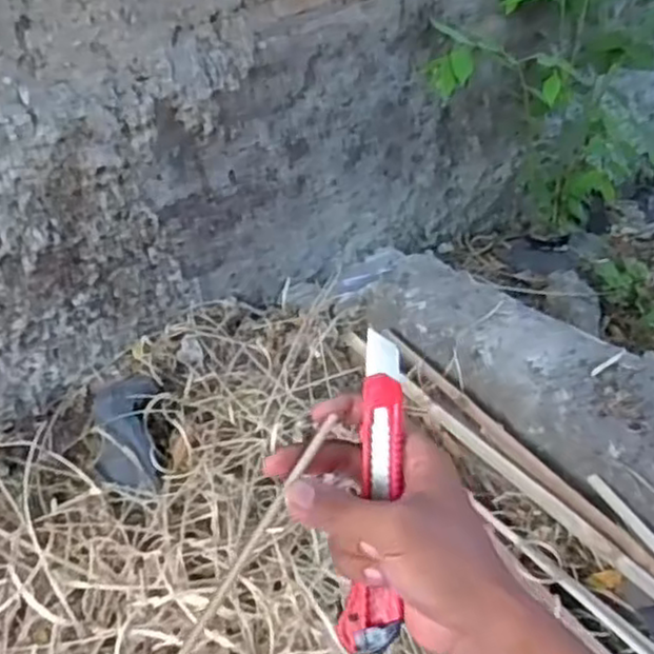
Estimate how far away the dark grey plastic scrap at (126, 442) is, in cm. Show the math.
Edge pixels: (134, 377), (136, 490)
Actual span ≈ 16.7 cm
Apparent span = sqrt((136 - 134)^2 + (490 - 377)^2) = 113 px
Focal length ≈ 740 px
Depth = focal length * actual span / apparent span = 740 * 16.7 / 113 = 109.4 cm
